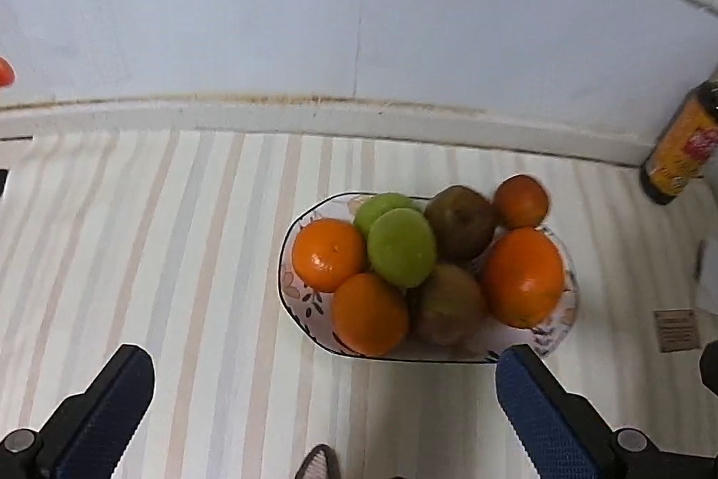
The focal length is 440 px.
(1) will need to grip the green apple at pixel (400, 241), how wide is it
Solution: 5.0 centimeters
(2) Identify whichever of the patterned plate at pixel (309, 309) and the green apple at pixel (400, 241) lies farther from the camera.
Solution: the patterned plate
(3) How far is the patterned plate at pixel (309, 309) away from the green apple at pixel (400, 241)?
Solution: 10.3 centimeters
